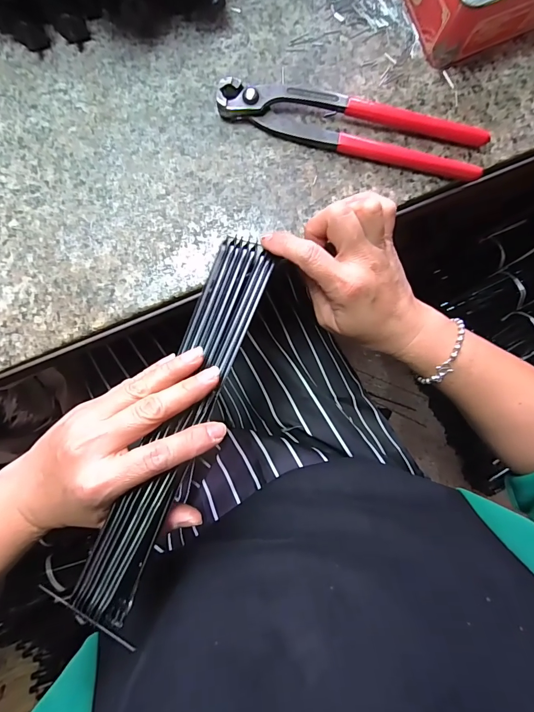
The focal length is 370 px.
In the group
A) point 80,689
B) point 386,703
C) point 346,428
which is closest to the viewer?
point 386,703

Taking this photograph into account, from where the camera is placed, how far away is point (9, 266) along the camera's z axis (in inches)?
10.91

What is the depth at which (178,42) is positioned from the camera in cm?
27.7

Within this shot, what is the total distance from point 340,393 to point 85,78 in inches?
14.44

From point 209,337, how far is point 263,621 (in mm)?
173

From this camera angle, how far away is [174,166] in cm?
27.8

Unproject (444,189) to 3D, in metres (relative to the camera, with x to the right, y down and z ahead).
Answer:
(0.135, -0.127, 0.281)

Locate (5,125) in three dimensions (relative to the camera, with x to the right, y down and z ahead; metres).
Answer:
(-0.197, -0.174, 0.277)

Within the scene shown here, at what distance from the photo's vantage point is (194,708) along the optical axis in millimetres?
174

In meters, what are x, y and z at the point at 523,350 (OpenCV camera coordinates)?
(0.583, -0.013, 0.843)

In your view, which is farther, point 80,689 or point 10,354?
point 10,354

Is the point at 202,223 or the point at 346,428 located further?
the point at 346,428

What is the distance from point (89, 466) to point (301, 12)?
35.1 centimetres

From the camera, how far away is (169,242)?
278mm

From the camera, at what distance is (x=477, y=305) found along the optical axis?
842mm

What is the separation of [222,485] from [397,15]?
0.420 metres

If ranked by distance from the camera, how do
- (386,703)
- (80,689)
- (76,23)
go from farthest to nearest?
(76,23) → (80,689) → (386,703)

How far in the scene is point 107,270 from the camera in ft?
0.909

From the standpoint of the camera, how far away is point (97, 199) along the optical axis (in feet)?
0.910

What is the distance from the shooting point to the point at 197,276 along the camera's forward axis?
0.278m

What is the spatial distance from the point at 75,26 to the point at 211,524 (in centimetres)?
40.7

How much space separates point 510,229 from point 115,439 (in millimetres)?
927
